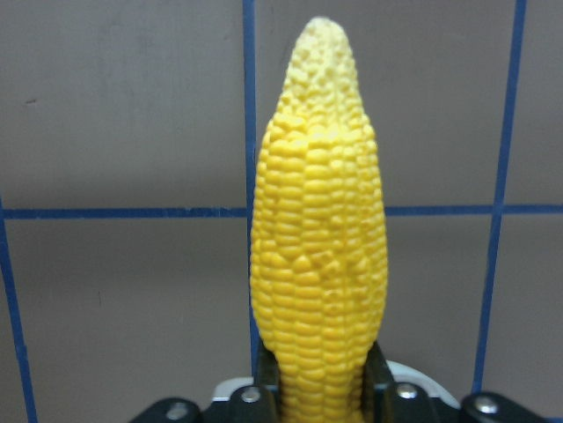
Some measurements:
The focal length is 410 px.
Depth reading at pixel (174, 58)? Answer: 14.0 inches
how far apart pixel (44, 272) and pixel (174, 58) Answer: 9.4 inches
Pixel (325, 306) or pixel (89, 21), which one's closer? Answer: Pixel (325, 306)
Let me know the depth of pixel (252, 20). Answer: 13.8 inches
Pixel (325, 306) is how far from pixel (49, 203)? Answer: 13.7 inches
